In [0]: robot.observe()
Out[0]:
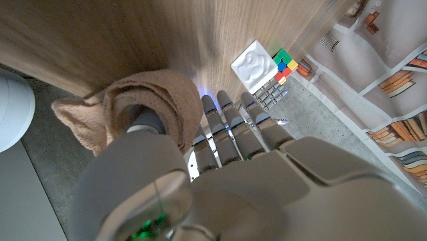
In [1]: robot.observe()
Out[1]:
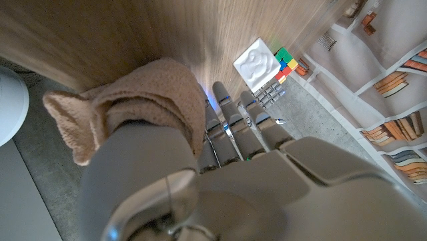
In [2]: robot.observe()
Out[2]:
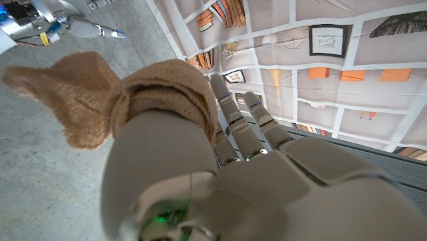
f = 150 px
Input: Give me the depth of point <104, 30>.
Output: 40.9 cm.
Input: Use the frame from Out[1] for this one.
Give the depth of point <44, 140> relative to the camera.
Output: 85.7 cm.
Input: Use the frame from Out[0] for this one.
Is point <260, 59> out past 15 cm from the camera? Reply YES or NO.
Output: YES.
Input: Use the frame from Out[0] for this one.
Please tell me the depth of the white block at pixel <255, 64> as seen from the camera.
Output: 23.0 cm.
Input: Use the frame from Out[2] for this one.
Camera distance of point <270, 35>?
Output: 55.3 cm.
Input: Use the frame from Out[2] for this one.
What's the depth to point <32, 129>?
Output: 59.0 cm.
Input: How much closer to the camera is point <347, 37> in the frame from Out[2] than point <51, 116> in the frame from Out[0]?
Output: 45.8 cm.
